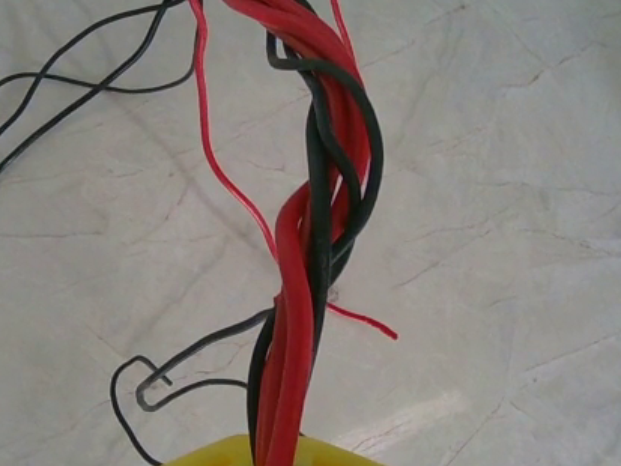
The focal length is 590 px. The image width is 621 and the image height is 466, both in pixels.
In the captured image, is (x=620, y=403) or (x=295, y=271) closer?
(x=295, y=271)

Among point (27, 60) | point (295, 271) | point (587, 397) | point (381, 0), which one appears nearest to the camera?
point (295, 271)

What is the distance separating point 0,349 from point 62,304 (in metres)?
0.03

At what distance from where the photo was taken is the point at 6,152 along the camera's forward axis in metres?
0.23

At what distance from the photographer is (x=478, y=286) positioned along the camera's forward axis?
0.973 ft

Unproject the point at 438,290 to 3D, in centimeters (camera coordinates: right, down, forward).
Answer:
(6.1, 2.8, 28.9)

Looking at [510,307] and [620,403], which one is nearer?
[510,307]

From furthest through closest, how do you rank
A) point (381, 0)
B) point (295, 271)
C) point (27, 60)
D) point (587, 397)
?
point (587, 397) → point (381, 0) → point (27, 60) → point (295, 271)

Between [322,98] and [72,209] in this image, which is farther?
[72,209]

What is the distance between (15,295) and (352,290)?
0.14 m

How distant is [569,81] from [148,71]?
0.22 m

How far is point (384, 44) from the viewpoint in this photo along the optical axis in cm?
28.8

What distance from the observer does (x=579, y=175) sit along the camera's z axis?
1.061 feet

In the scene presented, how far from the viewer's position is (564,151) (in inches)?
12.64

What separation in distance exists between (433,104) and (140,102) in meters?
0.14

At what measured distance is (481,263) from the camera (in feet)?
0.98

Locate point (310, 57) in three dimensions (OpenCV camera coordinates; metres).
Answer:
(0.000, -0.023, 0.078)

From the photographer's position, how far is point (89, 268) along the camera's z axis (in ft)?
0.76

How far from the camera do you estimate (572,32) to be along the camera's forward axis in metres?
0.33

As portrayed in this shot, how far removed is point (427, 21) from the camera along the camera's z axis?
29.7cm

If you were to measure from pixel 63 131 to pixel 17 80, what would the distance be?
27 millimetres

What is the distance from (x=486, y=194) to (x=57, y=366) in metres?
0.21

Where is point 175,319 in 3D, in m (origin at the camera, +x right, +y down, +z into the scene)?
(-0.057, 0.036, 0.244)
